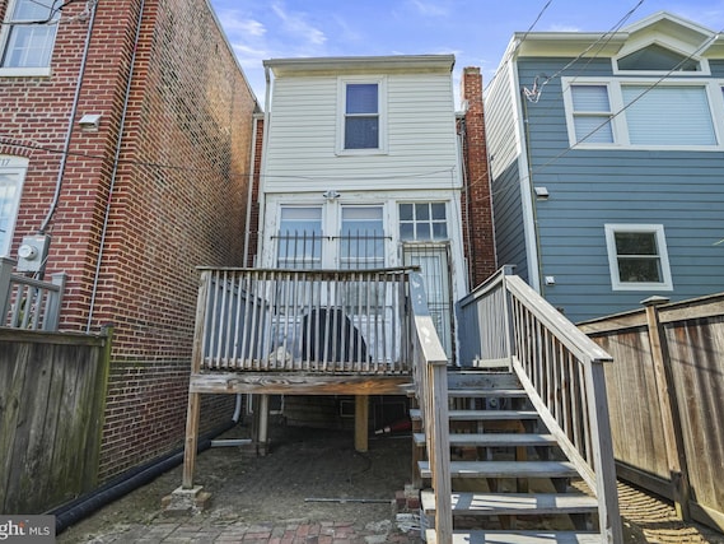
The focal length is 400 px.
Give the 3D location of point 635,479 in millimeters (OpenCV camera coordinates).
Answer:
(2752, 2083, 3967)

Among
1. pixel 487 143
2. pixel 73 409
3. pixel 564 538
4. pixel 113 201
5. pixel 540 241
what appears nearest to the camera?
pixel 564 538

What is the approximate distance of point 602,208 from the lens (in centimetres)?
696

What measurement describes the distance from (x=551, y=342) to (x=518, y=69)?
6.41 meters

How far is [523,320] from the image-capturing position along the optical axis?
3.74 metres

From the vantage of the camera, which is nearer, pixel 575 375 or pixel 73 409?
pixel 575 375

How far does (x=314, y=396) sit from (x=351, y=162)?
4.50 m

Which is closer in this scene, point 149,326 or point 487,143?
point 149,326

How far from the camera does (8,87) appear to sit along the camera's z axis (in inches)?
209

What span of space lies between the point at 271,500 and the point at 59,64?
19.6 feet

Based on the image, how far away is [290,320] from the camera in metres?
4.79

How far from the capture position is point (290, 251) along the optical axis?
23.2ft

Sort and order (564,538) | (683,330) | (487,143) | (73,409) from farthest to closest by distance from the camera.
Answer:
(487,143), (73,409), (683,330), (564,538)

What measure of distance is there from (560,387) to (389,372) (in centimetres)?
173

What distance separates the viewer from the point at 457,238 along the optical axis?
6909mm

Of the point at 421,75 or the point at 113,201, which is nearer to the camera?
the point at 113,201

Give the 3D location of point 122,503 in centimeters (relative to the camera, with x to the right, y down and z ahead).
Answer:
(-235, 228, 404)

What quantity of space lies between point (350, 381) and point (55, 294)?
3252 mm

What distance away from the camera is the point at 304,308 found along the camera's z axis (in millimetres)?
4565

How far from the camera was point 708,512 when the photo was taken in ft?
10.1

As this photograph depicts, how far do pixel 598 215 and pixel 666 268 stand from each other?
1.37m

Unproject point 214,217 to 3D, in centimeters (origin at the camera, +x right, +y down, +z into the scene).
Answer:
(-277, -103, 768)

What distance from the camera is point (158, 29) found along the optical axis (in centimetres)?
581
